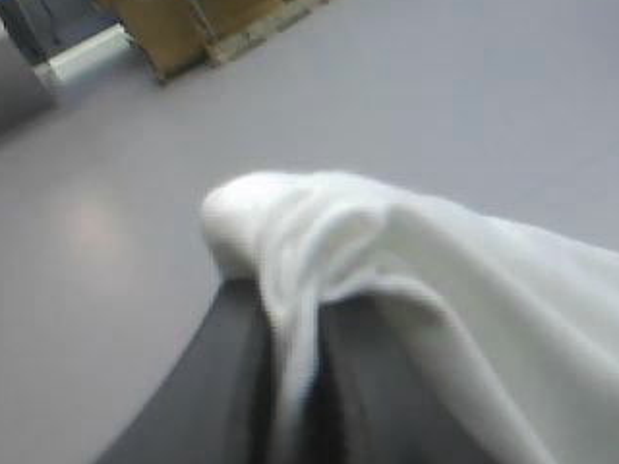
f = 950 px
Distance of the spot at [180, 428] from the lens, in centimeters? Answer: 8.5 centimeters
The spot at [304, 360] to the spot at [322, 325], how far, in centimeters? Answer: 0.5 centimeters
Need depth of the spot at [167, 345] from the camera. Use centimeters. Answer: 268.6 centimeters
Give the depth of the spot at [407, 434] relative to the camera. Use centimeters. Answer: 8.5 centimeters
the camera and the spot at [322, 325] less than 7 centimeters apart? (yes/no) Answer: No
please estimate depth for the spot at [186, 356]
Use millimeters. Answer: 97 millimeters
